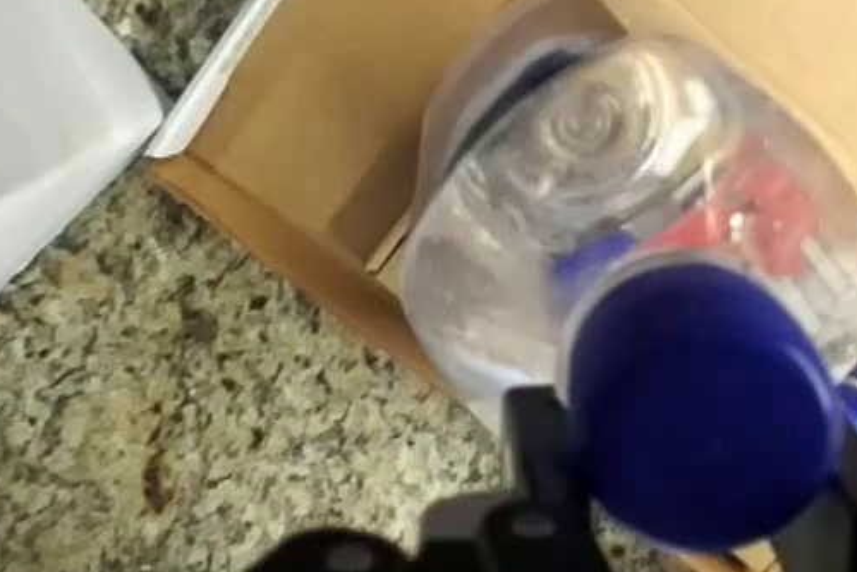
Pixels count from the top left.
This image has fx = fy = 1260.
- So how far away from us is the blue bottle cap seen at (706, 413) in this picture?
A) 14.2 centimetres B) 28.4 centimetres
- A
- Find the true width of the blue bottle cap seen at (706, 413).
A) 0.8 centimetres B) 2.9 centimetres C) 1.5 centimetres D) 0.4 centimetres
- B
